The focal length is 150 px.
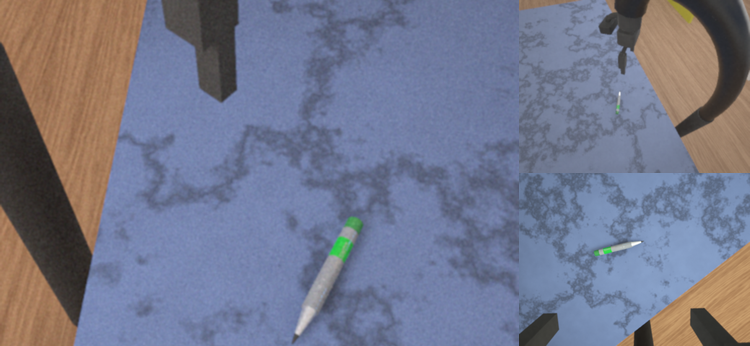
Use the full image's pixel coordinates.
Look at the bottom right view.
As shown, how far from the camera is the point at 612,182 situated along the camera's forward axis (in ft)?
1.29

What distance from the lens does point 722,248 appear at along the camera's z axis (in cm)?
41.0

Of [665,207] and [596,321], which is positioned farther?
[596,321]

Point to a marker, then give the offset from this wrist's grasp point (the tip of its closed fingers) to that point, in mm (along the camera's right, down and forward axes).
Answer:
(616, 248), offset (-40, -74, 283)

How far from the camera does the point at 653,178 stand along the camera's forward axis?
38.9 cm

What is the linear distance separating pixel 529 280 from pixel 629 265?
0.932ft

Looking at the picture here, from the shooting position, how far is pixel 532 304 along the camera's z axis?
44.2 cm

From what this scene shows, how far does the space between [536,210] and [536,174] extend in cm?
9.0

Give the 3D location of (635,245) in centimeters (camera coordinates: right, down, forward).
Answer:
(0.2, -3.7, 41.3)

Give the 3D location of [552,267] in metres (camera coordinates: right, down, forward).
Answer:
(-0.229, 0.023, 0.426)

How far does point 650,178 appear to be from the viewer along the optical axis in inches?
15.32

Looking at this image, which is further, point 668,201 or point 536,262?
point 536,262

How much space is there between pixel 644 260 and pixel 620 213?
14.1 cm

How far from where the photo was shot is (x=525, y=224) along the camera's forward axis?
0.41 metres

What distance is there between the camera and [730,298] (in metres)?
1.15

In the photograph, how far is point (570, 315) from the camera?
1.458ft

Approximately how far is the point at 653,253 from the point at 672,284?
0.10m
